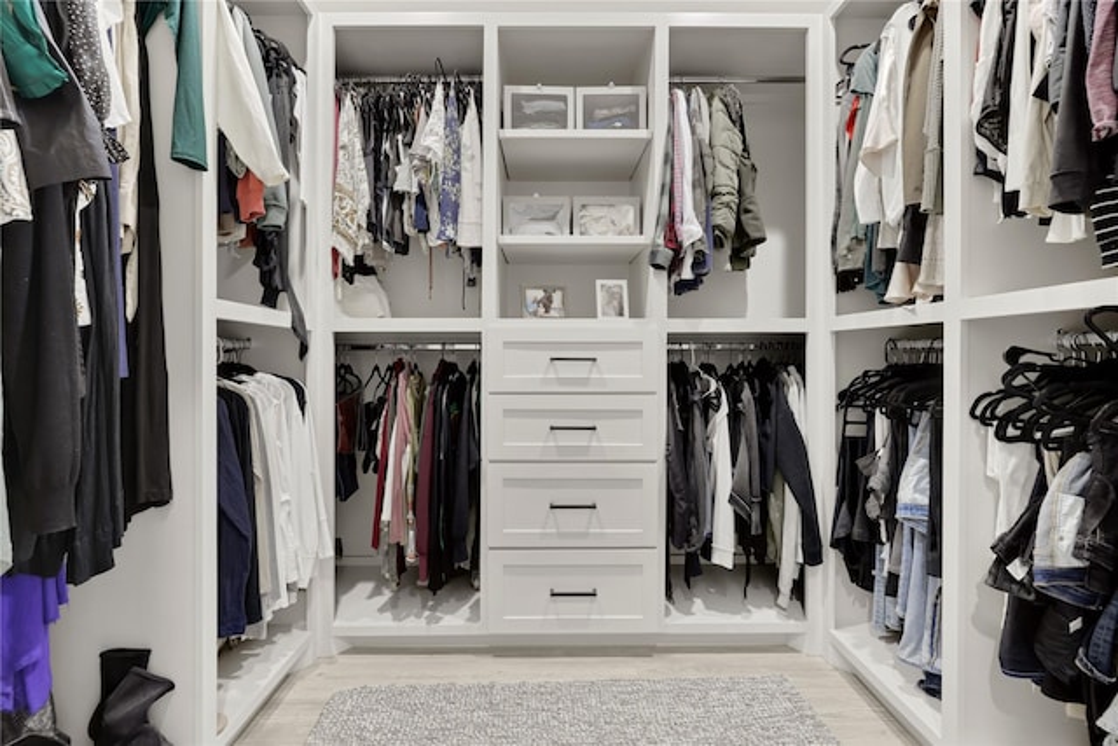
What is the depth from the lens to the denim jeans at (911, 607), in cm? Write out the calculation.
Edge pixels: (918, 531), (911, 664)
Physical span across the view ≈ 38.4 cm
Span in the image = sqrt((918 - 911)^2 + (664 - 531)^2) = 133 px
Focal length ≈ 670 px
Depth = focal length * physical span / span in the image = 670 * 38.4 / 133 = 193.4 cm
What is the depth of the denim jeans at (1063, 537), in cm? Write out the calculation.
Edge pixels: (1076, 453), (1085, 607)
Physical span across the view ≈ 30.1 cm
Span in the image = sqrt((1085 - 1076)^2 + (607 - 453)^2) = 154 px
Depth = focal length * physical span / span in the image = 670 * 30.1 / 154 = 131.0 cm
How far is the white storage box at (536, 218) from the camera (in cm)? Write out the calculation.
Edge pixels: (503, 215), (571, 215)
Physical span across the view ≈ 26.3 cm
Span in the image = 571 - 503 = 68 px
Depth = focal length * physical span / span in the image = 670 * 26.3 / 68 = 259.1 cm
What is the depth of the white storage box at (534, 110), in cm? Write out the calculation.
Edge pixels: (502, 107), (574, 107)
Physical span across the view ≈ 26.1 cm
Span in the image = 574 - 502 = 72 px
Depth = focal length * physical span / span in the image = 670 * 26.1 / 72 = 242.9 cm
